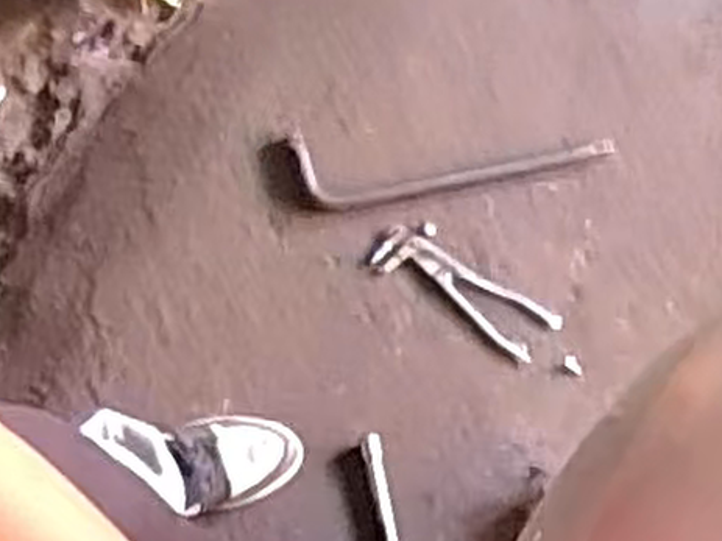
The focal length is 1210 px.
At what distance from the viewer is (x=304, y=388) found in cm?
148.7

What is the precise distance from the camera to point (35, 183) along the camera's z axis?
1619 millimetres

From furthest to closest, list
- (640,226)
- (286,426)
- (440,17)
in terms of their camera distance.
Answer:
1. (440,17)
2. (640,226)
3. (286,426)

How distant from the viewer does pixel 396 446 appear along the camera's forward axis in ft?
4.815

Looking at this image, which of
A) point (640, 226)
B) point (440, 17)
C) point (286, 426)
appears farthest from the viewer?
point (440, 17)

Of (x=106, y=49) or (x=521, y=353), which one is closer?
(x=521, y=353)

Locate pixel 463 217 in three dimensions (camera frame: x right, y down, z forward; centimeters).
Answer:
(13.5, -7.0, 157.9)

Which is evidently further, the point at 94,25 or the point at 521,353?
the point at 94,25

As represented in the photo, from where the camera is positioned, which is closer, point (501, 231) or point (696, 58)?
point (501, 231)

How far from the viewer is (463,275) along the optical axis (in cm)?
155.5

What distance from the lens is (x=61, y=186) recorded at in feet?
5.345

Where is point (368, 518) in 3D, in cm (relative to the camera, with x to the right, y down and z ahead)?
(0.9, 29.1, 143.6)

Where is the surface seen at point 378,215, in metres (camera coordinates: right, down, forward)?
(0.022, -0.071, 1.569)

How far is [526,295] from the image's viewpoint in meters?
1.546

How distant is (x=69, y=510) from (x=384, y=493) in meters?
1.077

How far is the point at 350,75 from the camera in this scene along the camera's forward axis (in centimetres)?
164.4

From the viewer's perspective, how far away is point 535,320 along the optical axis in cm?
153.9

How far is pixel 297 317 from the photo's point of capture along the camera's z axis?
4.996ft

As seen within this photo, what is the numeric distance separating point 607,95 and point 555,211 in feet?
0.788

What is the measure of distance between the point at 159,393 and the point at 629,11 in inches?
35.31

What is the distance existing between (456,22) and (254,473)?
0.749 metres

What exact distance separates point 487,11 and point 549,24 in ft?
0.307

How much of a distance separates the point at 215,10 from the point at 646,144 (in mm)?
654
